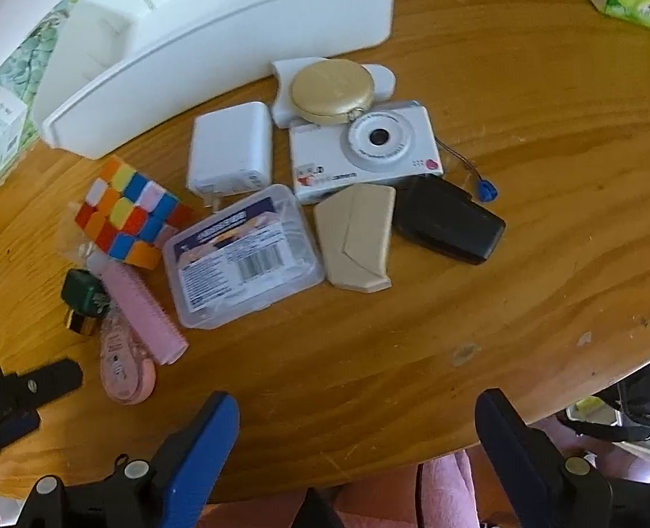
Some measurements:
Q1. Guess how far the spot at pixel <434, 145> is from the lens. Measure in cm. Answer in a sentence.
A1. The range from the camera to the spot at pixel <434, 145> is 19.6 centimetres.

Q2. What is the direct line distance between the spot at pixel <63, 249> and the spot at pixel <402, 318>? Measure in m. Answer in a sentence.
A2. The vector from the spot at pixel <63, 249> to the spot at pixel <402, 318> has a length of 0.296 metres.

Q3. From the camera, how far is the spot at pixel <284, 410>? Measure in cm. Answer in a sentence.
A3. Looking through the camera, the spot at pixel <284, 410> is about 20.0 centimetres away.

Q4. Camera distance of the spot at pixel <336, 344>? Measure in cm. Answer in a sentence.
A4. The camera is separated from the spot at pixel <336, 344> by 20.2 centimetres.

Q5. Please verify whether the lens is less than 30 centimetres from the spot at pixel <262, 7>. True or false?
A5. true

